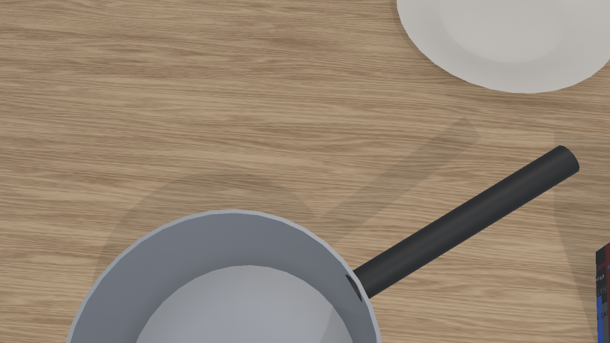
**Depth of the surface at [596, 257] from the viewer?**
around 18.8 inches

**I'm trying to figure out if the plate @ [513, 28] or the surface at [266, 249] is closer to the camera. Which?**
the surface at [266, 249]

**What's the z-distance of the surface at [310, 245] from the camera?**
around 15.2 inches

